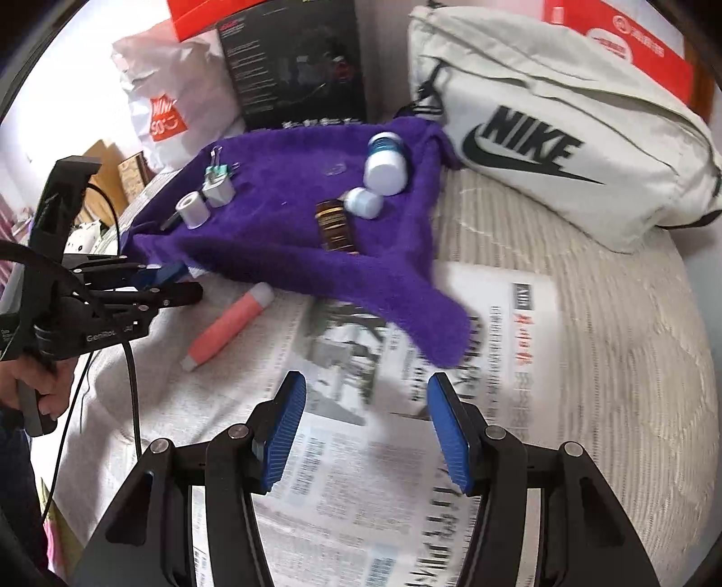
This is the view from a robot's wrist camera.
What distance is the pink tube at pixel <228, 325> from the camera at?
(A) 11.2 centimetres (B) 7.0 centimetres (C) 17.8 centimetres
(C) 17.8 centimetres
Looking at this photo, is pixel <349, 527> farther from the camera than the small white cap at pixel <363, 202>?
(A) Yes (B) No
(B) No
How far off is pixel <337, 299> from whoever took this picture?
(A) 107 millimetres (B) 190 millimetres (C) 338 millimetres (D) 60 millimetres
(B) 190 millimetres
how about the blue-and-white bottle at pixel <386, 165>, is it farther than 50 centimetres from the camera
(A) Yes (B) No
(B) No
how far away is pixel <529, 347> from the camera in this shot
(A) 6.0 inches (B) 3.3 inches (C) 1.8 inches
(A) 6.0 inches
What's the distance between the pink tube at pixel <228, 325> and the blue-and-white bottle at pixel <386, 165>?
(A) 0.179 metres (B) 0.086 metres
(A) 0.179 metres
